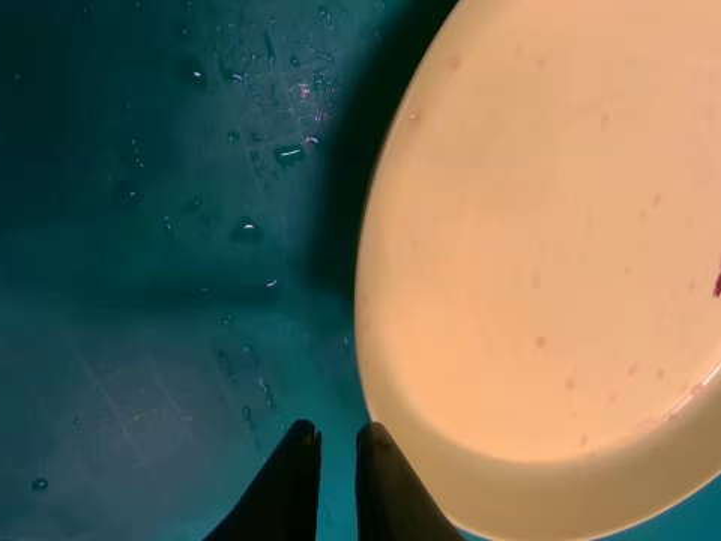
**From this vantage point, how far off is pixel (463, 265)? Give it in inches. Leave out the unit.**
5.1

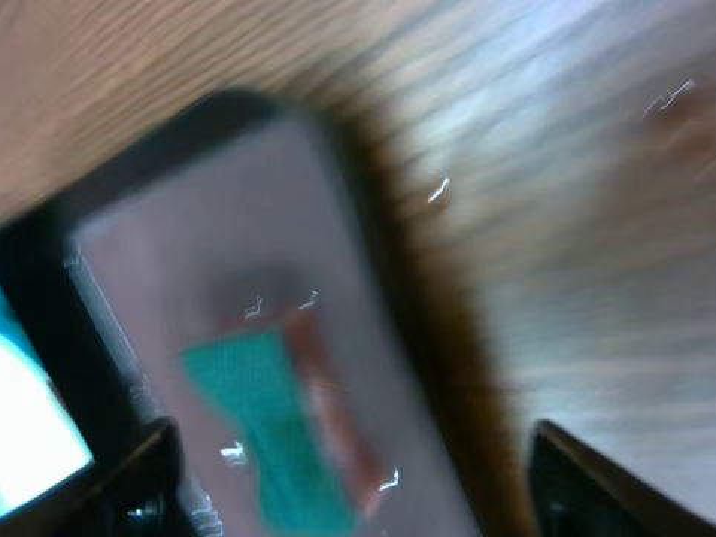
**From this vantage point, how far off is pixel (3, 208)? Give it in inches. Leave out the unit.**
10.2

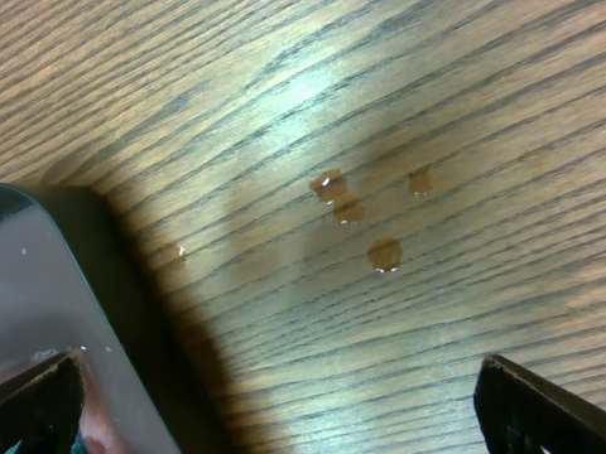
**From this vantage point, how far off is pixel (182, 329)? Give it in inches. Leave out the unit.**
7.1

